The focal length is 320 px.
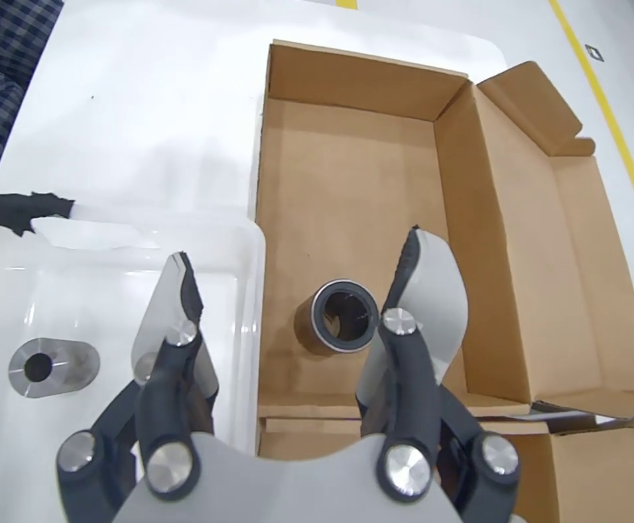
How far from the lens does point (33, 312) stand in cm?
24.5

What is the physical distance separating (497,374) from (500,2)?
2215 mm

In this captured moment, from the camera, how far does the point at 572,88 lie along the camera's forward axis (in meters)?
1.548

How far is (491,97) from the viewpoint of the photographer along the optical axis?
13.36 inches

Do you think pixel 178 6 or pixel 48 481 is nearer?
pixel 48 481

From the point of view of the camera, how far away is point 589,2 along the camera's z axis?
6.466 ft

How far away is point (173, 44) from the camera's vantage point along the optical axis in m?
0.350

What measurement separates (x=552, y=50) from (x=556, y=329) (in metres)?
2.066

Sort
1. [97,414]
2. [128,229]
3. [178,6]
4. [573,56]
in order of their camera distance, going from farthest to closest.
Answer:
1. [573,56]
2. [178,6]
3. [97,414]
4. [128,229]

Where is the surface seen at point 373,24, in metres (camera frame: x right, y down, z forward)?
(0.077, -0.328, 0.424)

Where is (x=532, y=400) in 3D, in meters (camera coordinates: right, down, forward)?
(0.161, 0.104, 0.239)

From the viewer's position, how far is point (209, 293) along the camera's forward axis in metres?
0.278

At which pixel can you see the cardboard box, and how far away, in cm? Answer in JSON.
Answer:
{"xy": [353, 178], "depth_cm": 33.9}

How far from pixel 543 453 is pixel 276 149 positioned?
35.2 centimetres

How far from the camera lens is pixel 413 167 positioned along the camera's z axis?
1.181ft

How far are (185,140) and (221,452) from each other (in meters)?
0.327

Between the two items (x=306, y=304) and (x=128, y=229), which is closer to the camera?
(x=128, y=229)

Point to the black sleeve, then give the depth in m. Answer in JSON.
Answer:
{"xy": [339, 319], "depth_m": 0.269}

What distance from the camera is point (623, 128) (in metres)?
1.563
